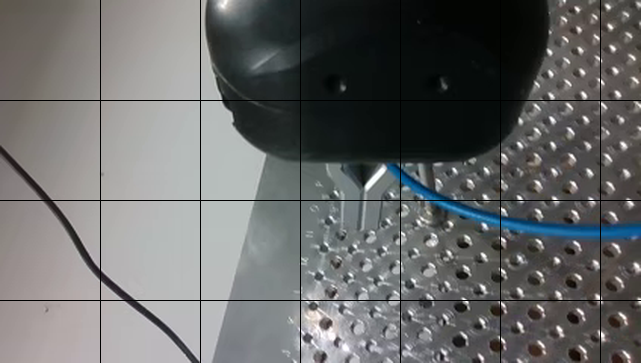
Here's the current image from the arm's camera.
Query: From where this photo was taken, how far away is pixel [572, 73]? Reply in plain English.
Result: The depth is 0.327 m.
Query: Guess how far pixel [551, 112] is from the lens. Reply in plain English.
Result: Somewhere near 0.318 m.
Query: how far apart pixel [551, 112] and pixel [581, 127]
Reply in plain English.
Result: Best guess: 0.022 m.
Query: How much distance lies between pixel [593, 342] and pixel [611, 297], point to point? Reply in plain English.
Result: Somewhere around 0.028 m.
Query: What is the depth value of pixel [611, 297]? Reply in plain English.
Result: Looks like 0.257 m.
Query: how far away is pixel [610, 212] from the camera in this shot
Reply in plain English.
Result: Pixel [610, 212] sits about 0.276 m away.
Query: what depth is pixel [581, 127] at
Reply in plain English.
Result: Its depth is about 0.305 m.
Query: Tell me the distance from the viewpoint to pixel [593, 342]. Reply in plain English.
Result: It's 0.250 m away.
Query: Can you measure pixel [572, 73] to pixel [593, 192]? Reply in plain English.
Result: About 0.095 m, straight-line.
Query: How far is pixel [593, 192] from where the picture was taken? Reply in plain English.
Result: The camera is 0.284 m from pixel [593, 192].
